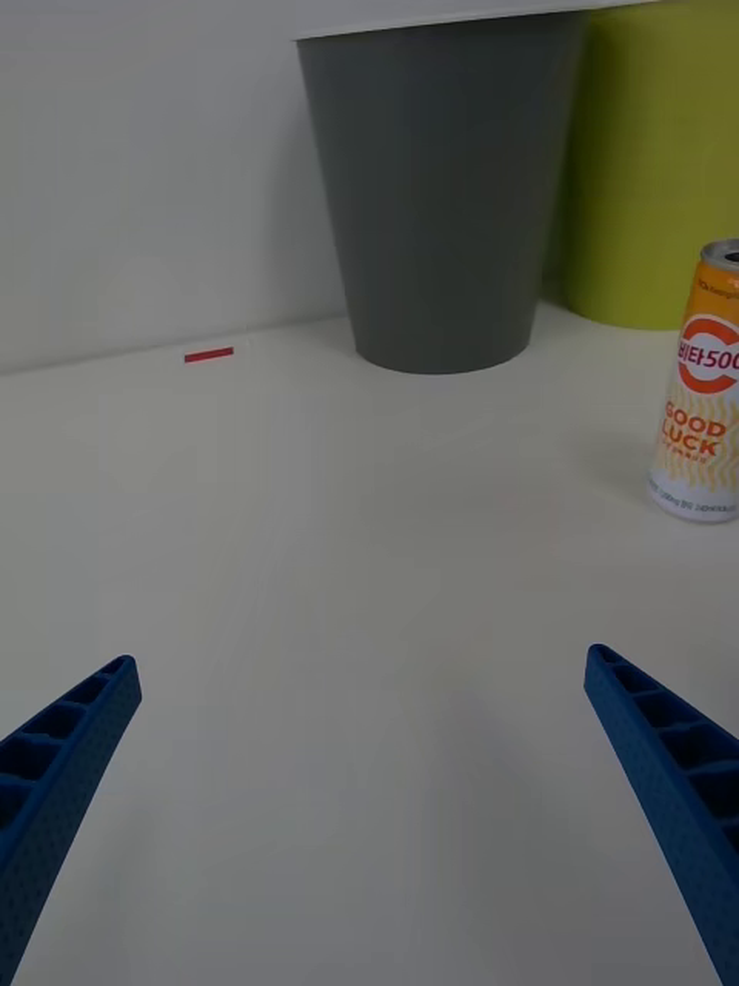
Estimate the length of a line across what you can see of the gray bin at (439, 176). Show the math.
Actual size ≈ 22.6 cm
Edge pixels: (441, 25), (476, 369)
Apparent size = √((476 - 441)² + (369 - 25)²) = 346 px
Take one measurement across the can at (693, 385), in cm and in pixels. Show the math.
Actual size ≈ 11.9 cm
Edge pixels: (693, 284), (693, 519)
Apparent size = 519 - 284 = 235 px
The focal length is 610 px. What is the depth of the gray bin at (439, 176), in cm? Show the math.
Distance = focal length · actual size / apparent size = 610 · 22.6 / 346 = 39.8 cm
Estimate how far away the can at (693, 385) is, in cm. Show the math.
Distance = focal length · actual size / apparent size = 610 · 11.9 / 235 = 30.9 cm
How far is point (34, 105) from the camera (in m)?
0.468
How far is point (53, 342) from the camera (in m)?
0.567
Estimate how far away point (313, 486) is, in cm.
37.6
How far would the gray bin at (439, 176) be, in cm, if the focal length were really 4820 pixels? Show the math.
Distance = focal length · actual size / apparent size = 4820 · 22.6 / 346 = 314.8 cm
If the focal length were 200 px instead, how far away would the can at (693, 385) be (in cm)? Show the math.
Distance = focal length · actual size / apparent size = 200 · 11.9 / 235 = 10.1 cm
